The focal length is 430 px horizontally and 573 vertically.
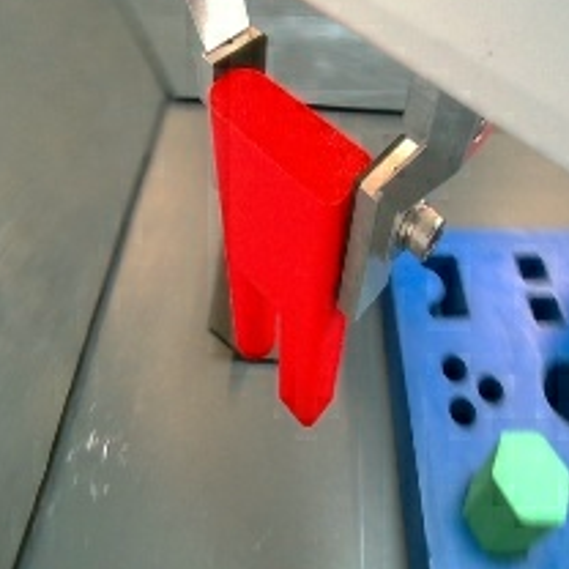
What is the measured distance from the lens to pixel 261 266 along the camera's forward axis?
0.481 feet

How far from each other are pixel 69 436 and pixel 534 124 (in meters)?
0.373

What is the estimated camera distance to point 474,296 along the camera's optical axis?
1.155ft

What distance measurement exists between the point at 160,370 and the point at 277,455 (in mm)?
121

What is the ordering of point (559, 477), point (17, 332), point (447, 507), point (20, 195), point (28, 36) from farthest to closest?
point (28, 36)
point (20, 195)
point (17, 332)
point (447, 507)
point (559, 477)

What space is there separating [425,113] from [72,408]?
1.163 feet

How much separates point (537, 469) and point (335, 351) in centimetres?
14.7

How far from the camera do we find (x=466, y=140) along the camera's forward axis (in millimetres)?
99

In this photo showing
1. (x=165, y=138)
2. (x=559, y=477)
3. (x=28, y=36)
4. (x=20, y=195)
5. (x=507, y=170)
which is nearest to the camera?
(x=559, y=477)

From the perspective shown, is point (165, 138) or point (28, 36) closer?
point (28, 36)

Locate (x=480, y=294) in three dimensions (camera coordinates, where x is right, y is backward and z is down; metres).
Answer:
(0.159, -0.354, 0.006)

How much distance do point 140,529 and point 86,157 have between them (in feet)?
0.960

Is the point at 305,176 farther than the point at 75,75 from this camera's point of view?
No

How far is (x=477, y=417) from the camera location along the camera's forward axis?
302 mm

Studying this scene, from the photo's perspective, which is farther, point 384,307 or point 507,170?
point 507,170

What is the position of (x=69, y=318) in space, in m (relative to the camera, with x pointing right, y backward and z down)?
(-0.194, -0.377, 0.023)

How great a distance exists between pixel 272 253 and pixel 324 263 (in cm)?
2.1

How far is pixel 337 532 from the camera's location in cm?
31.1

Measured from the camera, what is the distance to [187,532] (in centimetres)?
31.1

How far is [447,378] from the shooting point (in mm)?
316

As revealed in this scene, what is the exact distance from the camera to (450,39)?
0.226 feet

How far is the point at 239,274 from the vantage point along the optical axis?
0.544ft

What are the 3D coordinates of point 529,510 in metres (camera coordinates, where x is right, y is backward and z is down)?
(0.127, -0.222, 0.088)
